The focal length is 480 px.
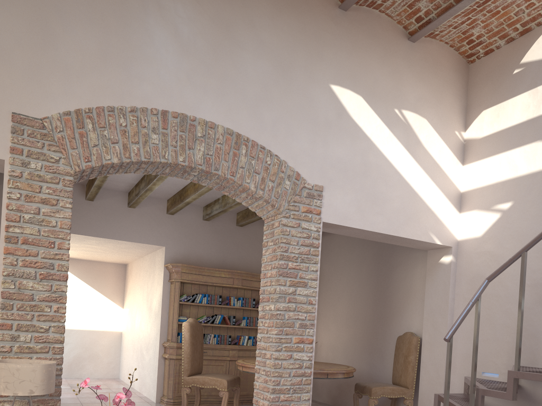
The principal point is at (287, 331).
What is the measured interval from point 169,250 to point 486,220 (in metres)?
4.19

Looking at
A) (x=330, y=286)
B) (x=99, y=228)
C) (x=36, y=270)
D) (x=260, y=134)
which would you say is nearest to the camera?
(x=36, y=270)

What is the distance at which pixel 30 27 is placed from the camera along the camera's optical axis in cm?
343

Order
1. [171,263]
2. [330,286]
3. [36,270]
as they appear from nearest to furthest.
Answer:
[36,270], [171,263], [330,286]

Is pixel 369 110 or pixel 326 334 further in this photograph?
pixel 326 334

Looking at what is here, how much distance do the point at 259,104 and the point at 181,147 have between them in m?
0.88

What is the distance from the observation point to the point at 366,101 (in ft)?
16.0

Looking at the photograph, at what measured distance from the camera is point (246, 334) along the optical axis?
7442mm

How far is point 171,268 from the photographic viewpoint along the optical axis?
6.67 metres

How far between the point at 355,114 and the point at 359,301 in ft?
9.61

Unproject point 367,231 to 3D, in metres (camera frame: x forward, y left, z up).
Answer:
(5.01, -0.84, 1.04)

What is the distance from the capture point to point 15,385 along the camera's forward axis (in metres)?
3.09

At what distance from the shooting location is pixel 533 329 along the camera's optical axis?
4.71 metres

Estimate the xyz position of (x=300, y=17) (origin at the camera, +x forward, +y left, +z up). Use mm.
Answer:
(4481, -127, 2930)

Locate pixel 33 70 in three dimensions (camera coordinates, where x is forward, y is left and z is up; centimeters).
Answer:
(344, 182, 187)

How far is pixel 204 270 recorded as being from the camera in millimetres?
6807

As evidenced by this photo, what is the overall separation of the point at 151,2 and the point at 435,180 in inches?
129

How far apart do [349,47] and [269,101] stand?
1139 mm

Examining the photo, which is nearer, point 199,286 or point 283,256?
point 283,256

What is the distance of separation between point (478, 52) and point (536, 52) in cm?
72

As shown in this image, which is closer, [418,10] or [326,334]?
[418,10]

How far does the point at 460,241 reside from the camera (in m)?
5.56

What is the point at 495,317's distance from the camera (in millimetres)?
5092
